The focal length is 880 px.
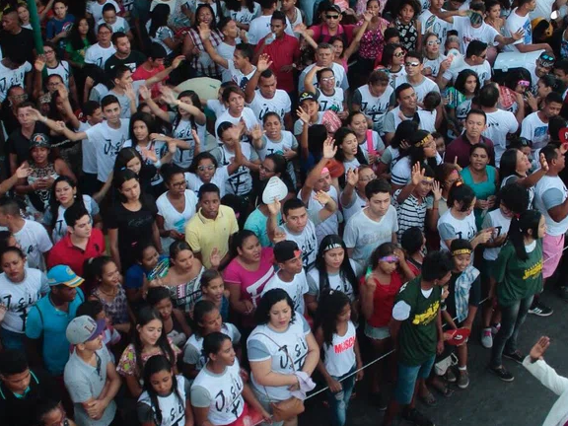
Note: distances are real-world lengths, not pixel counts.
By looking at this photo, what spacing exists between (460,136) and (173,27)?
3853mm

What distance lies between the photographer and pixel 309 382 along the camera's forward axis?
6.02m

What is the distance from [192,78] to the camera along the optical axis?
1021 cm

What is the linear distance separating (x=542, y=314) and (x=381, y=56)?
12.3 feet

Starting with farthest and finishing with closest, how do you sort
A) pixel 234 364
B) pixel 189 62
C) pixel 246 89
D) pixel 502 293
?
pixel 189 62, pixel 246 89, pixel 502 293, pixel 234 364

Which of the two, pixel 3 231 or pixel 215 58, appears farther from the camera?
pixel 215 58

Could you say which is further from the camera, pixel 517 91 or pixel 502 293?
pixel 517 91

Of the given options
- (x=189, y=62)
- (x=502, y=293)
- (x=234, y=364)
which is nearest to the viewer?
(x=234, y=364)

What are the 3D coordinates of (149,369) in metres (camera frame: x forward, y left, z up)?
(5.42, 0.83, -0.96)

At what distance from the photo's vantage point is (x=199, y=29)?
31.7ft

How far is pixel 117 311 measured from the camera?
20.8 ft

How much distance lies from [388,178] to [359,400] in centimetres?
204

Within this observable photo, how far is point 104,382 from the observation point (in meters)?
5.77

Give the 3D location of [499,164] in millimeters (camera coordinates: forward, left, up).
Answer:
(8169, -1983, 448)

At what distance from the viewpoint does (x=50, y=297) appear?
19.9 feet

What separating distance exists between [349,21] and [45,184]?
459cm

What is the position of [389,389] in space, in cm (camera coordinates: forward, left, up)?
(735, -88, -147)

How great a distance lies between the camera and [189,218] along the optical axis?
7.18 metres

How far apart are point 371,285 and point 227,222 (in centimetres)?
129

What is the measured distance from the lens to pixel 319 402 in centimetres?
727

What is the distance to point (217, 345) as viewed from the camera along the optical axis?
556cm

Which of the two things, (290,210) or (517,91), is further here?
(517,91)

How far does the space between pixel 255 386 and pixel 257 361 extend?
286 millimetres
